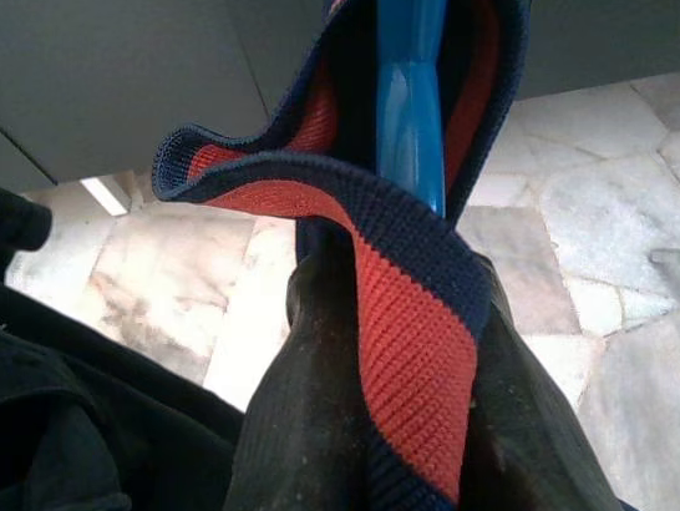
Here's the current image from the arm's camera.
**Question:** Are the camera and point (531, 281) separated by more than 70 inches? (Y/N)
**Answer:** N

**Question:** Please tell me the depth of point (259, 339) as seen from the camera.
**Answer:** 33.7 inches

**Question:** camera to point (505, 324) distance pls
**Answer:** 2.7 inches

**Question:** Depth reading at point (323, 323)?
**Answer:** 2.6 inches

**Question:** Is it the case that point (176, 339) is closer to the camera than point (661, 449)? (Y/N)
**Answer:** N

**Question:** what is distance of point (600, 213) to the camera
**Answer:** 34.9 inches

